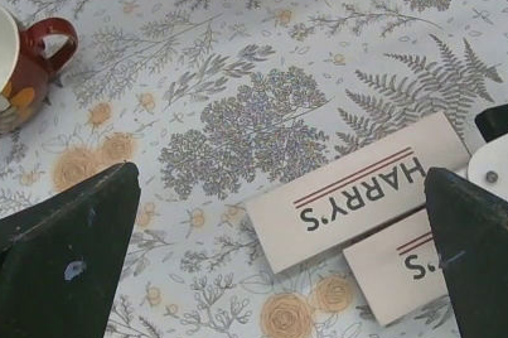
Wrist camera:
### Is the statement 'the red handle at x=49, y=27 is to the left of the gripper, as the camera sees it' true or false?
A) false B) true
B)

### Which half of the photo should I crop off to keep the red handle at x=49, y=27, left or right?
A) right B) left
A)

